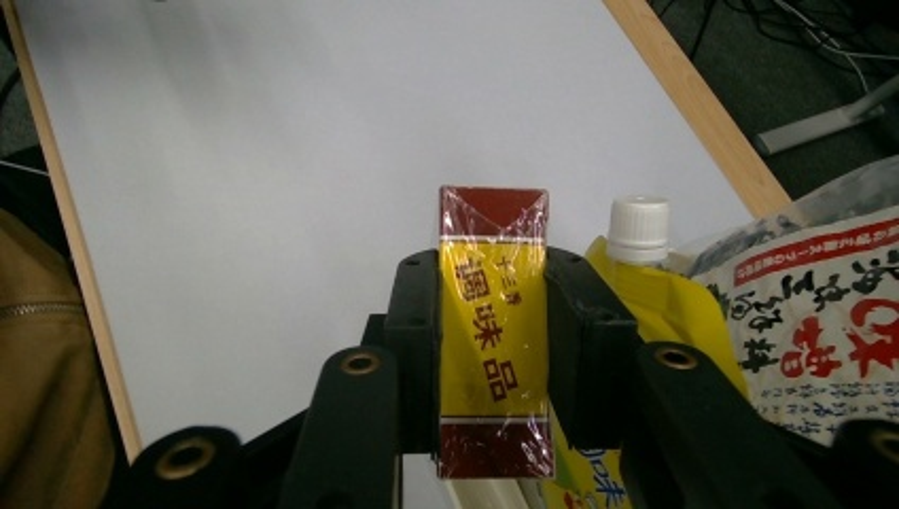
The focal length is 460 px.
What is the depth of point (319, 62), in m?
0.399
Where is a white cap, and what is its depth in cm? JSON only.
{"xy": [639, 225], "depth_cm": 15.6}
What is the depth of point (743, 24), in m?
1.559
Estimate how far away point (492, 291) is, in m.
0.096
